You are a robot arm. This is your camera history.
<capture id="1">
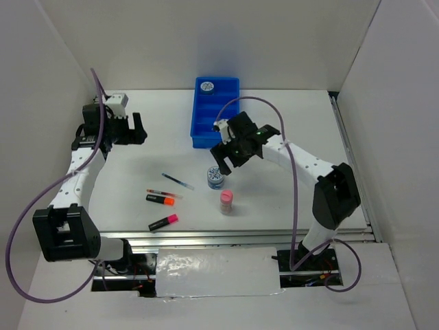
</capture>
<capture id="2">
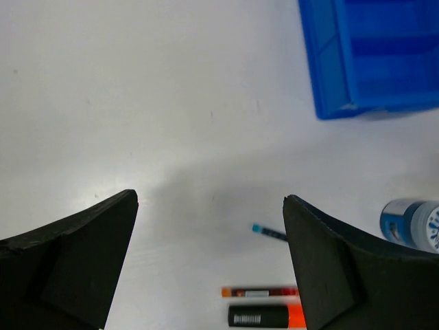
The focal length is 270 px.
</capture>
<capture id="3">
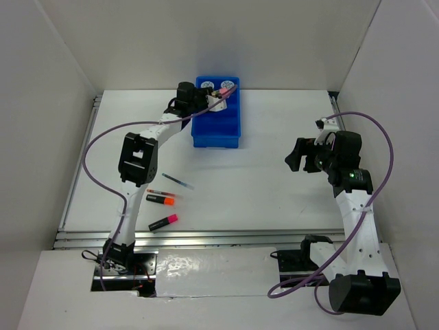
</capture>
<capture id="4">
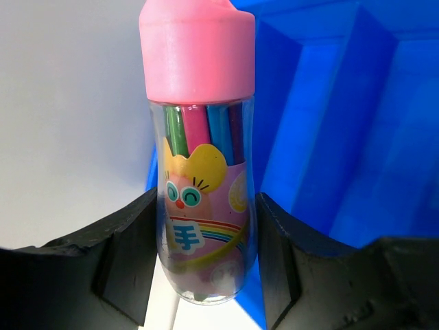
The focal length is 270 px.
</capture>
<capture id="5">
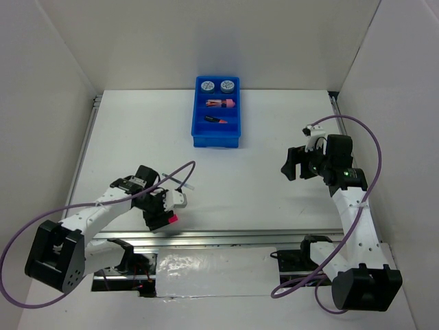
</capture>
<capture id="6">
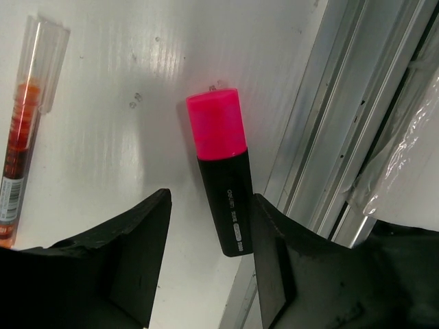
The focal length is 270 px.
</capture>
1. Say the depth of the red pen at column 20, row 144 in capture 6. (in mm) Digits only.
138
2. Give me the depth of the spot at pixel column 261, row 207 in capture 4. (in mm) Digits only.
120
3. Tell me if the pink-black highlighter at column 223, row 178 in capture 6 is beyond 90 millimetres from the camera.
yes
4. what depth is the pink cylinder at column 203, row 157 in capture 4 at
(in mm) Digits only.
101
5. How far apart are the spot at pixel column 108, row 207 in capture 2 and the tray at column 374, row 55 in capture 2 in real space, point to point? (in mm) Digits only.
426
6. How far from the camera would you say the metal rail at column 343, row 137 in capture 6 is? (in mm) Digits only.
165
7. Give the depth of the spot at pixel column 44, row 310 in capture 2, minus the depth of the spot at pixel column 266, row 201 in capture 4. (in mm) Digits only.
-50
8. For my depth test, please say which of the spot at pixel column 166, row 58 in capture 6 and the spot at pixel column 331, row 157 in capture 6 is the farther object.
spot at pixel column 331, row 157 in capture 6
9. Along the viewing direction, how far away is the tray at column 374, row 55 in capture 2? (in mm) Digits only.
387
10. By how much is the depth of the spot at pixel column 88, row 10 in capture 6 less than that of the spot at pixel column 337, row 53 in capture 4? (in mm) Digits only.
84
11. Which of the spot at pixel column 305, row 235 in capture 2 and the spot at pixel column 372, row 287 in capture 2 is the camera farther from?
spot at pixel column 305, row 235 in capture 2
